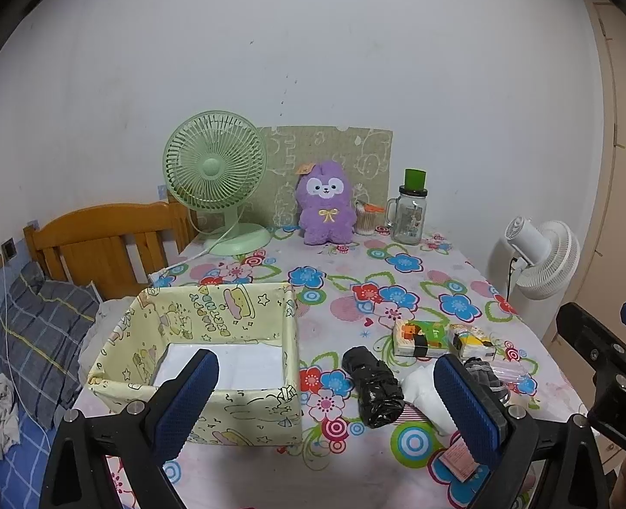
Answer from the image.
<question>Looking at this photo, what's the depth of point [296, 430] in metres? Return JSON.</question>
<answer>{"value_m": 0.194}</answer>
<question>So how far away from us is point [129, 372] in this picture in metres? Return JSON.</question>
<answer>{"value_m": 0.214}</answer>
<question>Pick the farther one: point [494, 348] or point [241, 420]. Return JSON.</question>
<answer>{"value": "point [494, 348]"}</answer>
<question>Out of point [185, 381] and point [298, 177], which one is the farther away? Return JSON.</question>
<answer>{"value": "point [298, 177]"}</answer>
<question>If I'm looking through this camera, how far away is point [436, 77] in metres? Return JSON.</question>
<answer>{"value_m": 0.583}</answer>
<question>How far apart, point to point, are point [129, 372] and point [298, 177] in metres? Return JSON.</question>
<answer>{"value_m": 0.625}</answer>
